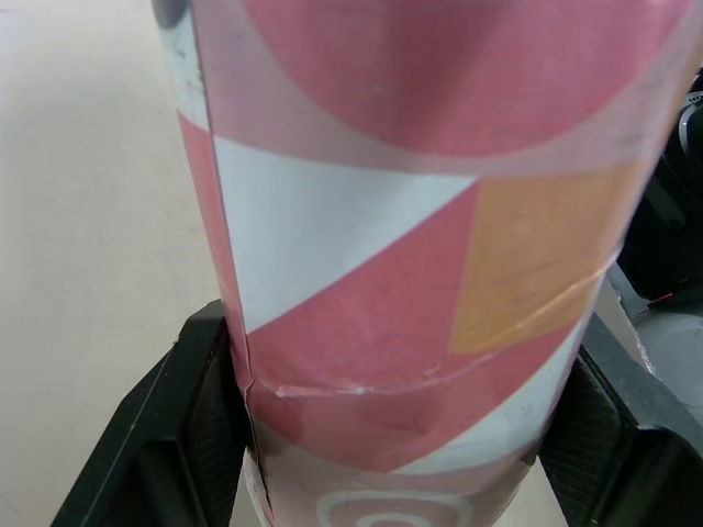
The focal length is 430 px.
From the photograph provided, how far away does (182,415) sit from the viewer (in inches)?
2.30

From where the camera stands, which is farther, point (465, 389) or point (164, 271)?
point (164, 271)

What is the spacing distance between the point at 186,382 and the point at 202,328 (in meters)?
0.011

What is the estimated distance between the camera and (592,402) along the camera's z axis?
6.2cm

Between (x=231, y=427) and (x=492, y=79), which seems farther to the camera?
(x=231, y=427)

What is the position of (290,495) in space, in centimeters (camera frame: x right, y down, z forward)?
(-1.1, 4.0, 7.4)

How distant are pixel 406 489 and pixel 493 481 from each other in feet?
0.047

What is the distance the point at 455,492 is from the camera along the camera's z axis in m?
0.065

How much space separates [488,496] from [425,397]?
0.027 metres

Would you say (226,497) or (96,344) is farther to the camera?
(96,344)

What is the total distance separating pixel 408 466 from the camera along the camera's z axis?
0.201ft

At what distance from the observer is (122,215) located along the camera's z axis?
147mm

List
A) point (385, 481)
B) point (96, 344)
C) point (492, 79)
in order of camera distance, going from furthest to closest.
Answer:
1. point (96, 344)
2. point (385, 481)
3. point (492, 79)

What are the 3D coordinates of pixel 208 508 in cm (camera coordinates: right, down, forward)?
(-2.1, 3.6, 6.4)

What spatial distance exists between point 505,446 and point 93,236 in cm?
14.0

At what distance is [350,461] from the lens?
0.204 ft

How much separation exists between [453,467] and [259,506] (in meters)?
0.052

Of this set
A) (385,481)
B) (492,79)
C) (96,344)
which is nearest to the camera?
(492,79)

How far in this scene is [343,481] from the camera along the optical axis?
0.065 metres

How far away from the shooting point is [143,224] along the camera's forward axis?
0.481 feet

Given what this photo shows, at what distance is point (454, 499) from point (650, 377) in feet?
0.113

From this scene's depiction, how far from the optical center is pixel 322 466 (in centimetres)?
6.5

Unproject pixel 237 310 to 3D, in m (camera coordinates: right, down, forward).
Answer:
(-0.016, 0.006, 0.059)
